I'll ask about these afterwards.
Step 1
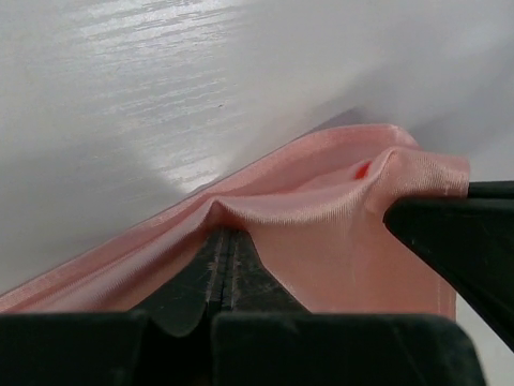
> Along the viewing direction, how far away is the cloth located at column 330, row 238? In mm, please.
167 mm
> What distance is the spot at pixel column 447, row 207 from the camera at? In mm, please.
130 mm
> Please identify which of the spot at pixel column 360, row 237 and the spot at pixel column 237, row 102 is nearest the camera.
the spot at pixel column 237, row 102
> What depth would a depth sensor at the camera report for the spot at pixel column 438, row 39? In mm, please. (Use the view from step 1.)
179 mm
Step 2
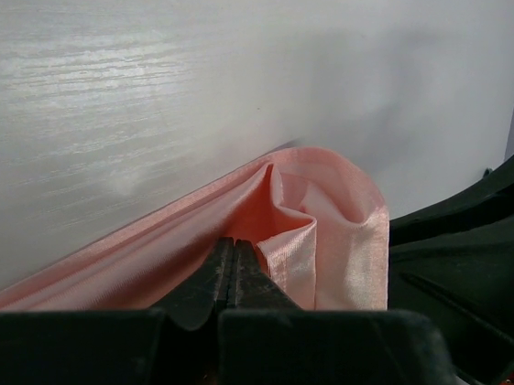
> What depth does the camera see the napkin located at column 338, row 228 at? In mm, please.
141 mm
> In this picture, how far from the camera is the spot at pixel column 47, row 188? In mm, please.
103 mm
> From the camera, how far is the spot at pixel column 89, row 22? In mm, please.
104 mm
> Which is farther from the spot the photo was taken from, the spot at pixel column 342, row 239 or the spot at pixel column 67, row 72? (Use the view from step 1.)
the spot at pixel column 342, row 239
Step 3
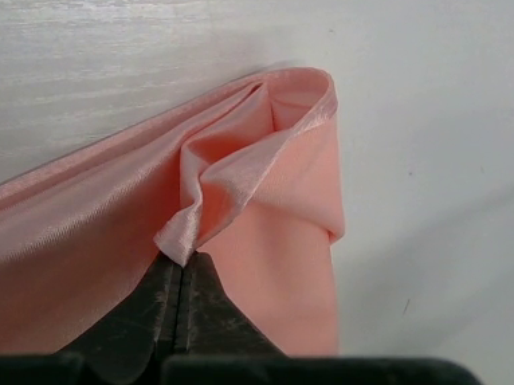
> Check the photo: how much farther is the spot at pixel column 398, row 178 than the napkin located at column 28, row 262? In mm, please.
101 mm
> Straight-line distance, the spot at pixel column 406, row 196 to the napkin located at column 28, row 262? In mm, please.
168 mm
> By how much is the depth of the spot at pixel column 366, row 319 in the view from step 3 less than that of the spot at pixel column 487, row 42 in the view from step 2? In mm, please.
130 mm
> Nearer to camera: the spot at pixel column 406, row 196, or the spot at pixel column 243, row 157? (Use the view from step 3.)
the spot at pixel column 243, row 157
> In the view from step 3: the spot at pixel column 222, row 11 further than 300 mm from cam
no
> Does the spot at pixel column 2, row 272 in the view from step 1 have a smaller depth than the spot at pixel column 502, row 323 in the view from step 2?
yes
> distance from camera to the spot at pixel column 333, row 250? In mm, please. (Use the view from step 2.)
142 mm
